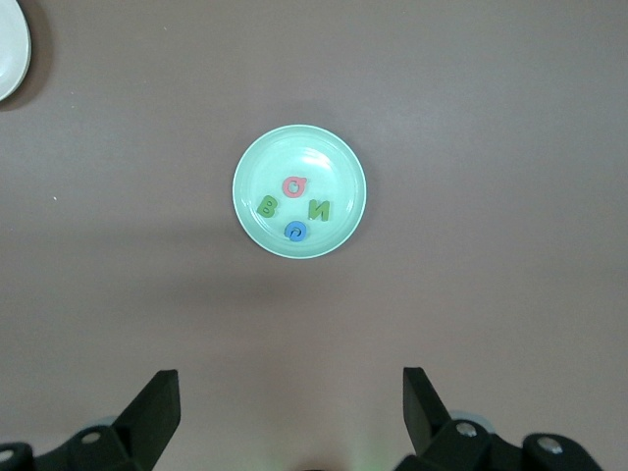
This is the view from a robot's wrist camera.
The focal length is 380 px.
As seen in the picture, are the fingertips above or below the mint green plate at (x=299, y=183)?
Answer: Below
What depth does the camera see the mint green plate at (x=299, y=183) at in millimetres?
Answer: 580 millimeters
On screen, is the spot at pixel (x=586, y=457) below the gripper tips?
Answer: Yes
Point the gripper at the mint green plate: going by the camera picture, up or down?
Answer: Up
